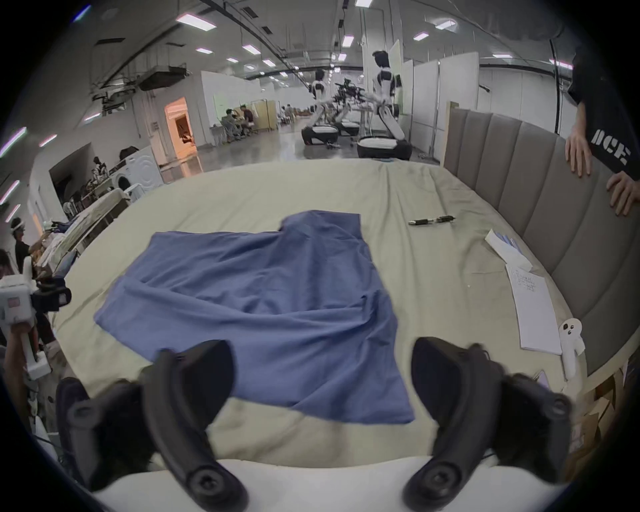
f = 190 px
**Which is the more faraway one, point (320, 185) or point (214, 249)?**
point (320, 185)

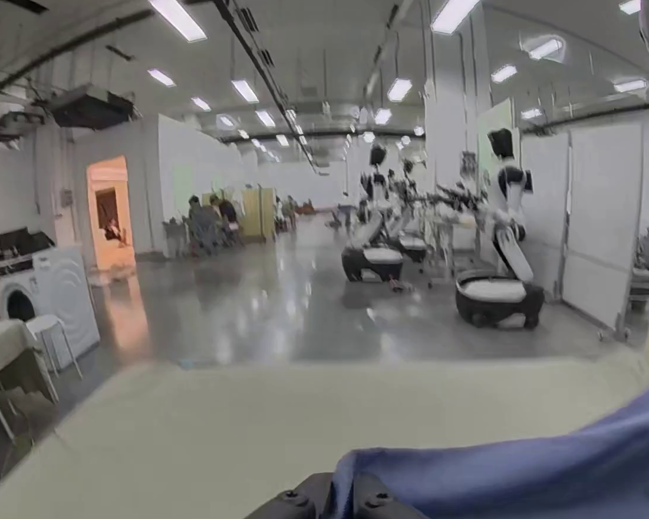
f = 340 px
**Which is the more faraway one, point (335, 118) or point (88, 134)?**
point (335, 118)

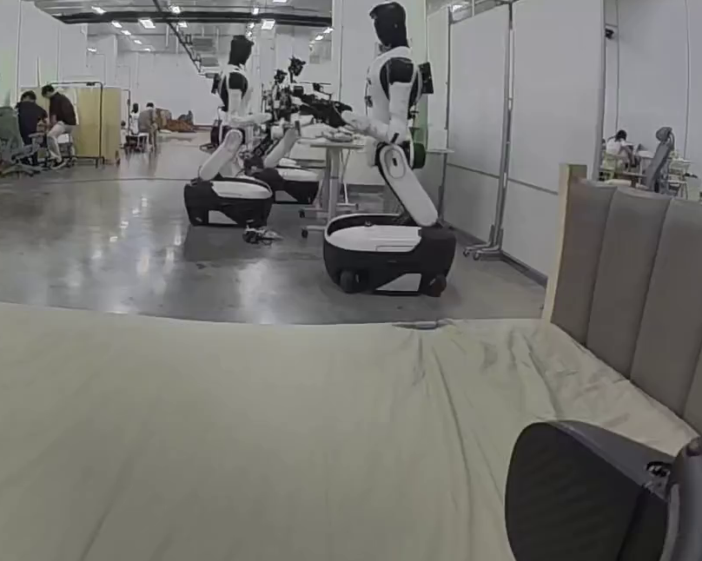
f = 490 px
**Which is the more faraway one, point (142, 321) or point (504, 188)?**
point (504, 188)

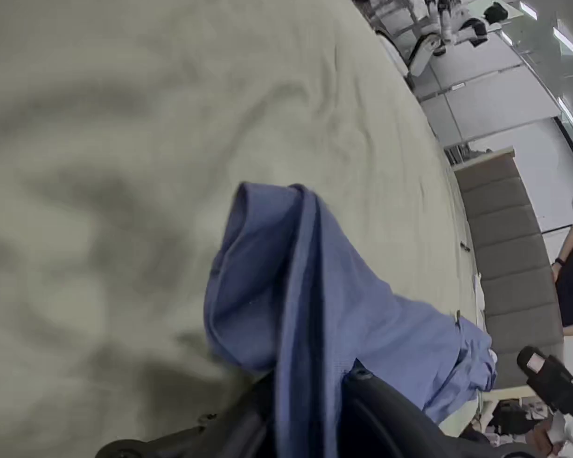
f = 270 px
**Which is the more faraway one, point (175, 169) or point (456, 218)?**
point (456, 218)

